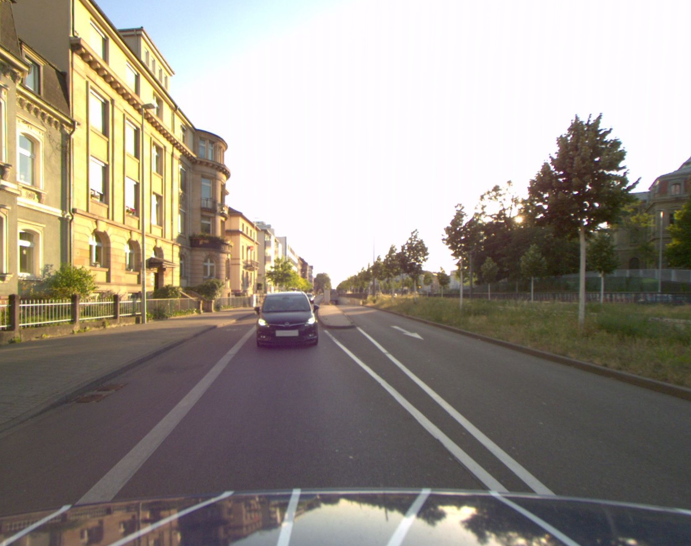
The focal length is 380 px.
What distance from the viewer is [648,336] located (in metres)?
10.2

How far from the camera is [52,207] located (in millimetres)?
15907

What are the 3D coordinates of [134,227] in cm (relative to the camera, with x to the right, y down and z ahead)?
(-1365, -292, 2321)

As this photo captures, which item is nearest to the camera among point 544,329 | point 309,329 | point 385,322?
point 309,329

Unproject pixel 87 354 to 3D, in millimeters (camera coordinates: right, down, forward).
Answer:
(-6702, 2108, 8985)

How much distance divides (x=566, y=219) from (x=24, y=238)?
22048 millimetres

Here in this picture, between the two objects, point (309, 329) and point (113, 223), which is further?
point (113, 223)

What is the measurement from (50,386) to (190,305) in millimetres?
19700

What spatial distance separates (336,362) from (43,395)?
19.2ft

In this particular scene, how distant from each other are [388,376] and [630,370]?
414 centimetres

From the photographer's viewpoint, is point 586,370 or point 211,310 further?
point 211,310

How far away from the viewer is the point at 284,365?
869cm

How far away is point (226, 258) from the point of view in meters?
36.0

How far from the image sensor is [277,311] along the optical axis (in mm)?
12700

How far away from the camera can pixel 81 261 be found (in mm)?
17685

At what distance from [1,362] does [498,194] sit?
3266 inches

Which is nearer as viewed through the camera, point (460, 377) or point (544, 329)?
point (460, 377)

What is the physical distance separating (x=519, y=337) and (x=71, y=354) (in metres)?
12.6

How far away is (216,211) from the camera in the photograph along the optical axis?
115 ft

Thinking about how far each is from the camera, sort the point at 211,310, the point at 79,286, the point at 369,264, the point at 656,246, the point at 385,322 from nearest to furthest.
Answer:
1. the point at 79,286
2. the point at 385,322
3. the point at 211,310
4. the point at 369,264
5. the point at 656,246

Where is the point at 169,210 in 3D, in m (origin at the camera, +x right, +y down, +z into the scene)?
(-13.83, -4.82, 28.61)

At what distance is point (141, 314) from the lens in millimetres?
16751

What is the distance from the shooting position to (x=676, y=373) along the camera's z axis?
23.1 ft
